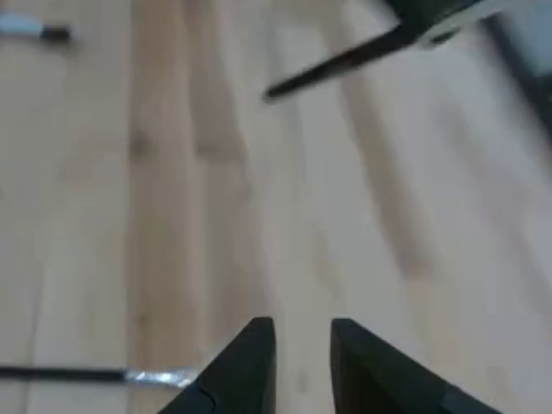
Query: distance camera the thin brush located at 20,375
(Unit: cm) No need to be exact. Just the number.
Result: 24
Query: distance camera pixel 271,220
(Unit: cm) No need to be exact. Just the number.
Result: 35
Query: distance camera pixel 492,326
(Unit: cm) No need to be exact. Just the number.
Result: 36
Query: distance camera pixel 217,321
(Unit: cm) No need to be exact. Just the number.
Result: 29
